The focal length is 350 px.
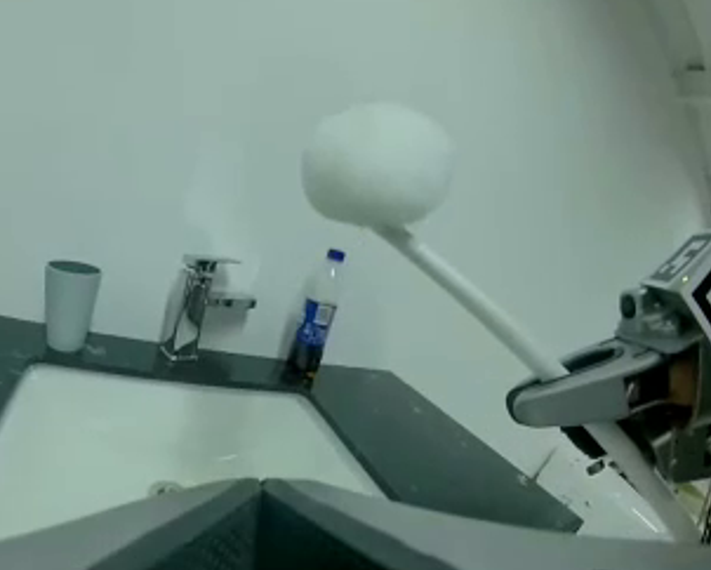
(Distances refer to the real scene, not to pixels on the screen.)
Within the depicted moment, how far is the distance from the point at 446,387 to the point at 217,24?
3.540 feet

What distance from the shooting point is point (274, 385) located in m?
0.622

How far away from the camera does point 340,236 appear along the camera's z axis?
751 mm

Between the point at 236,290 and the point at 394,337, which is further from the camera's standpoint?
the point at 394,337

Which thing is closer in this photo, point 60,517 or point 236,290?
point 60,517

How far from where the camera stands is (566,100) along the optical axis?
3.600ft

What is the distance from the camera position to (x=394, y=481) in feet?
1.507

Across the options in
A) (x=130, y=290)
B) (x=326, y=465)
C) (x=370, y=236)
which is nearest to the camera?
(x=326, y=465)

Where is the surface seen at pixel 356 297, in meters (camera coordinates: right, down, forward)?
(0.003, 0.029, 0.812)

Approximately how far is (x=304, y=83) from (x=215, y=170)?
243mm

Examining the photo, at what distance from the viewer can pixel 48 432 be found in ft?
0.931

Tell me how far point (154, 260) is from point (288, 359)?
33.4 centimetres

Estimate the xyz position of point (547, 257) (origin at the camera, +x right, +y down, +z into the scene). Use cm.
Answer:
(66.0, -9.5, 121.4)

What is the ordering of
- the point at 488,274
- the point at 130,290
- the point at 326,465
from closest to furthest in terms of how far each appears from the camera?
the point at 326,465 < the point at 130,290 < the point at 488,274

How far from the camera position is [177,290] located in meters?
0.589

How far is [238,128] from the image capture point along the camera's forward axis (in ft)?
1.918

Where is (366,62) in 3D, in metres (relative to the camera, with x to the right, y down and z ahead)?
(0.039, -0.458, 0.688)

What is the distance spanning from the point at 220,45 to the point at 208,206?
289 mm

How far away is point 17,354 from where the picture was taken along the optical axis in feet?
1.198

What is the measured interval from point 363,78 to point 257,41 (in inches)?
9.03

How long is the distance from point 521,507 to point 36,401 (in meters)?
0.703

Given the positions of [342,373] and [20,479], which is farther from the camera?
[342,373]

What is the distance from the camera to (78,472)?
0.857 ft
